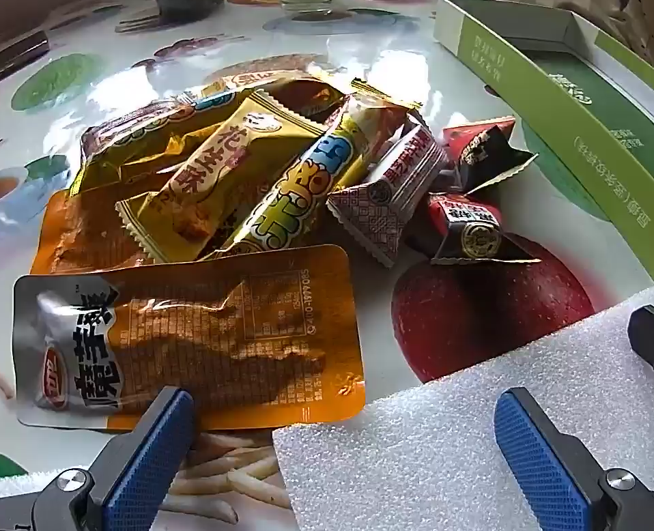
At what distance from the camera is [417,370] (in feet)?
0.421

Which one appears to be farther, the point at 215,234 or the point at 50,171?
the point at 50,171

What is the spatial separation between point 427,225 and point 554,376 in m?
0.073

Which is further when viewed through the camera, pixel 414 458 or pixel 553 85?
pixel 553 85

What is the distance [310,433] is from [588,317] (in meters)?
0.107

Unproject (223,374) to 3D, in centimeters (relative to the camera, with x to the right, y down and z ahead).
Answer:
(-3.0, 3.1, 11.7)

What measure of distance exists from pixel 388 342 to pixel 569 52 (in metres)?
0.331

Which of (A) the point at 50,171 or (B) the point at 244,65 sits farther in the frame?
(B) the point at 244,65

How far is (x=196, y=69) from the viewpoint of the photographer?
249 millimetres

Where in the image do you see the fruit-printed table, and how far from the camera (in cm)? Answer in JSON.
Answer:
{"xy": [84, 26], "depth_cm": 33.9}

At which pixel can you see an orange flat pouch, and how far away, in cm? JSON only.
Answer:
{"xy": [201, 340], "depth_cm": 11.8}

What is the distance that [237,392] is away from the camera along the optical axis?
11.6cm

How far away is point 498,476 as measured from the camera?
4.01 inches

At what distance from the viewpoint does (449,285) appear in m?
0.148

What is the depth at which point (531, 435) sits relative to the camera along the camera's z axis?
8.5 centimetres

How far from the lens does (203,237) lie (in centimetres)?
14.4

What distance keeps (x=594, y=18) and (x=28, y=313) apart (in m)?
0.781

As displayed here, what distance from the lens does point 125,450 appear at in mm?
79

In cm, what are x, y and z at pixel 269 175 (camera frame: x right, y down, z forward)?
(-2.1, -3.3, 14.9)
